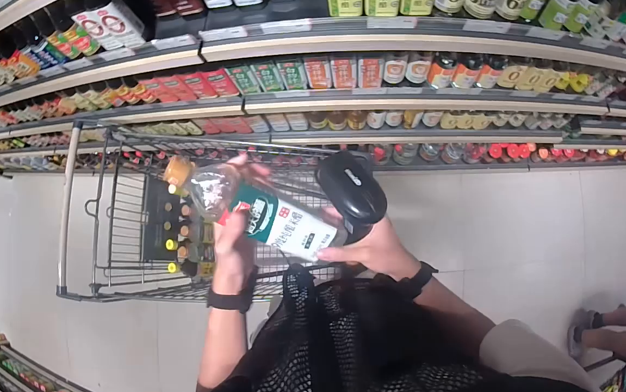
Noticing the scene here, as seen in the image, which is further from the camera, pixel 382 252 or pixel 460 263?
pixel 460 263

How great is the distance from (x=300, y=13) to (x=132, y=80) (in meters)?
0.499

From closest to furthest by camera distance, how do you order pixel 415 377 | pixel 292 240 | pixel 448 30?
pixel 415 377 < pixel 292 240 < pixel 448 30

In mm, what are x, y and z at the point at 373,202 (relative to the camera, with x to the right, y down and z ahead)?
(73, 9, 402)

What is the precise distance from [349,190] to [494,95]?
67.8 cm

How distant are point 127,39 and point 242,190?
0.504 metres

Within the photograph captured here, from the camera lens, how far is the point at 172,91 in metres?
0.833

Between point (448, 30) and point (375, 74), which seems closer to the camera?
point (448, 30)

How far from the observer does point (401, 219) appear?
1.383 metres

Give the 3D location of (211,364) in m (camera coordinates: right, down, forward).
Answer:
(-0.135, 0.235, 0.405)

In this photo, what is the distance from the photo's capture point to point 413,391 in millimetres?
242

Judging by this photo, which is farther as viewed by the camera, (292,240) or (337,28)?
(337,28)

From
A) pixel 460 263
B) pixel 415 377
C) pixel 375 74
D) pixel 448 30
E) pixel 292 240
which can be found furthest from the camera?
pixel 460 263

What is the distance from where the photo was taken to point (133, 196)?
2.888 ft

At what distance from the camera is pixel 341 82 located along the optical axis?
0.824m

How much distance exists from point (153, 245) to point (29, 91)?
0.671 m

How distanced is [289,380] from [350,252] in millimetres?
198

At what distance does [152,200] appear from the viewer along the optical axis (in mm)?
945

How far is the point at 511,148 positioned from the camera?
1.272 metres

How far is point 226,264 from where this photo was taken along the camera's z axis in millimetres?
391

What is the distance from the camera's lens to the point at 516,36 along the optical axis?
21.55 inches

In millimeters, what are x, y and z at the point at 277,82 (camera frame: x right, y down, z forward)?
(-91, -288, 821)

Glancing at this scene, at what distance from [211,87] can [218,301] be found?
0.606m
